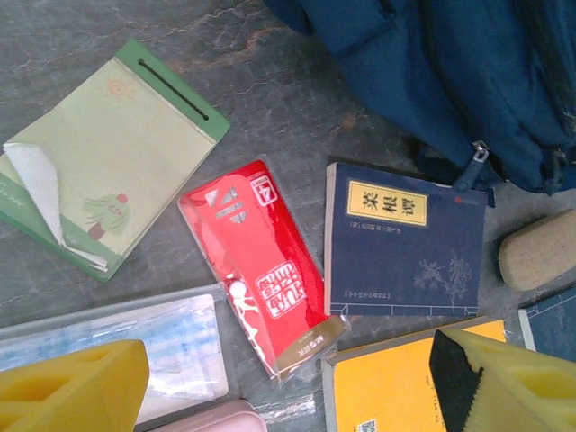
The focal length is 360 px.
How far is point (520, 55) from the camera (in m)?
0.205
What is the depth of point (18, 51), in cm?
23.5
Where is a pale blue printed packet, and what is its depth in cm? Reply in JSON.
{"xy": [184, 344], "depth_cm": 25.0}
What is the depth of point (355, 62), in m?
0.214
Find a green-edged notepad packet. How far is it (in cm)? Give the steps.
Position in the image: (108, 171)
Opposite edges: (36, 237), (169, 70)
Size in pixels = sqrt((169 - 36)^2 + (237 - 70)^2) = 213 px
True size ≈ 14.4 cm
Depth = focal length * true size / size in pixels = 360 * 14.4 / 213 = 24.3 cm
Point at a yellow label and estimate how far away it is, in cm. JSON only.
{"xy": [387, 204], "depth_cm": 32.8}
